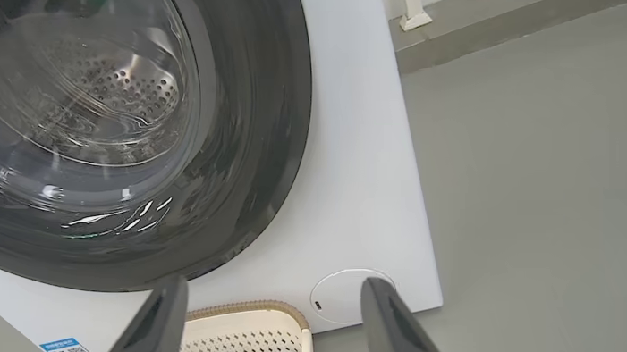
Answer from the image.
Where in the image can you see the door? -> (261, 121)
How far would I have to move to get from the point at (241, 296) to the point at (591, 205) in a straight line, in cm? -> 50.1
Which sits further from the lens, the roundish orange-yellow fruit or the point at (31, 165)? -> no roundish orange-yellow fruit in view
